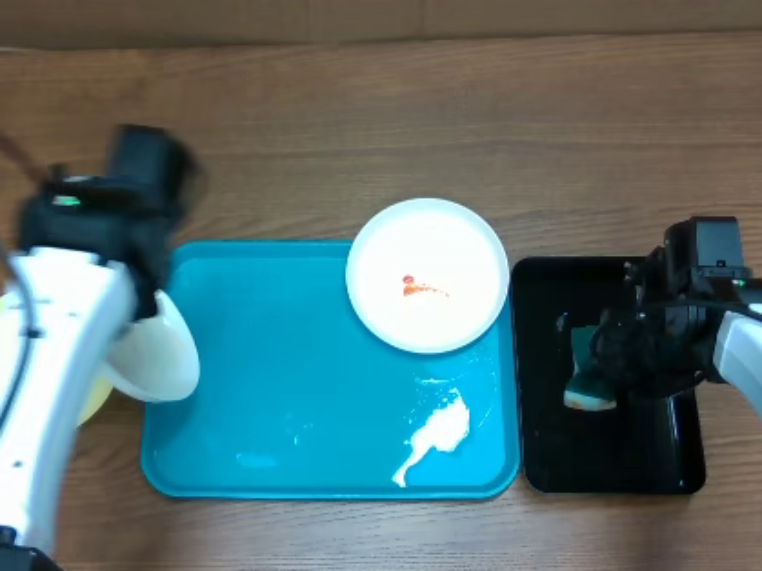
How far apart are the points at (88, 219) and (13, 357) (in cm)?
9.9
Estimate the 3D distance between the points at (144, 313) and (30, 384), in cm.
24.9
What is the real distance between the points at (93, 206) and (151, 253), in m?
0.047
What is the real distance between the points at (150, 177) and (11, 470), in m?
0.240
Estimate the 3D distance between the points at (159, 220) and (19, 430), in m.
0.168
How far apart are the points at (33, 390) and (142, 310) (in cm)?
25.1
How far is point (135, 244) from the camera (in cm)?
51.2
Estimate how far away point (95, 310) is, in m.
0.483
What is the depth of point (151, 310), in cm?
70.3
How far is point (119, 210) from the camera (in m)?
0.514
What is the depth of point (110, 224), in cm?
50.8
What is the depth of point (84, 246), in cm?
50.0
